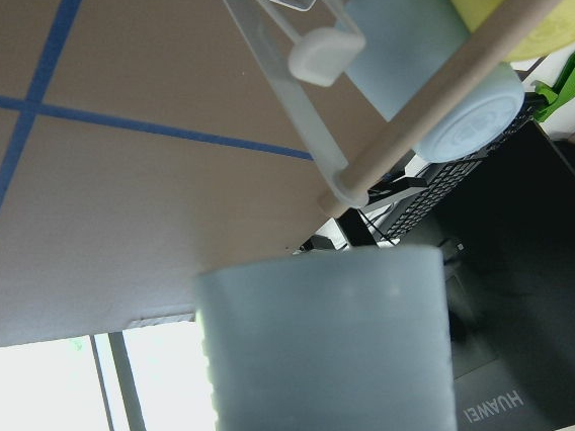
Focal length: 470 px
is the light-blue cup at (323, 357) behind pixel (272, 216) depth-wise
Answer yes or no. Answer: no
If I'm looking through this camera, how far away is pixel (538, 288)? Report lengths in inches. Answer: 21.8in
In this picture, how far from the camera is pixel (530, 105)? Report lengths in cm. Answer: 79.2cm
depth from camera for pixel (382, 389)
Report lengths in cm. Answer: 9.9cm
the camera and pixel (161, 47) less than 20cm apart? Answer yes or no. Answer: no
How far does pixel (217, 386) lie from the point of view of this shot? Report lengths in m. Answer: 0.111m
